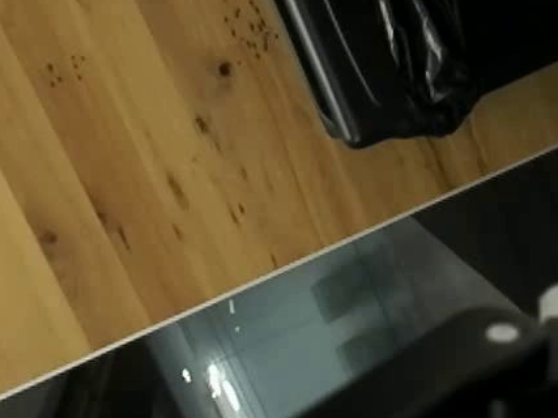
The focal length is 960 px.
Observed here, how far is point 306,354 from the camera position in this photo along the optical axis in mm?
6274

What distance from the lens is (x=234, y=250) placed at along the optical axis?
1.894 m

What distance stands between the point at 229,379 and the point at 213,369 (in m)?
0.118

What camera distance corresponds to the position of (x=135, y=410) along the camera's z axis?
6253 millimetres

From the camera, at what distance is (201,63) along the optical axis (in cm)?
185.1

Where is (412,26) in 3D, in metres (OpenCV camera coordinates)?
(0.232, -0.322, 1.672)

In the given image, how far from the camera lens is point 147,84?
72.78 inches

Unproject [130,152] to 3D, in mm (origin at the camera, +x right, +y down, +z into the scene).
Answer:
(-265, -108, 1860)

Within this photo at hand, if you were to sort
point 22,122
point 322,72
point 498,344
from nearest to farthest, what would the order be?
point 498,344, point 322,72, point 22,122

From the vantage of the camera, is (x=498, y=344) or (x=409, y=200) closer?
(x=498, y=344)

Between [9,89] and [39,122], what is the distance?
0.076 meters

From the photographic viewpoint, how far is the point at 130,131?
1.856m

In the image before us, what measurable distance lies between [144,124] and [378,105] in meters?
0.460

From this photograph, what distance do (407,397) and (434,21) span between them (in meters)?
1.616

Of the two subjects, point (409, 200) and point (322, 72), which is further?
point (409, 200)

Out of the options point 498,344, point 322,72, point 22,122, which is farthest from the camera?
point 22,122

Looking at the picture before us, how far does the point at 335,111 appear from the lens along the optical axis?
1.648 meters

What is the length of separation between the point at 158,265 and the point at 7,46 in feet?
1.560

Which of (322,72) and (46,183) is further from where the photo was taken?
(46,183)

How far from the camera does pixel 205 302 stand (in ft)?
6.241

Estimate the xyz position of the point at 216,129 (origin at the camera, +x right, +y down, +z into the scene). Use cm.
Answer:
(-11.3, -15.0, 186.6)

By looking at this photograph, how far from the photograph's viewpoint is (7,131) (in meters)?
1.842

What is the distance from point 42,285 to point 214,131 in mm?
409
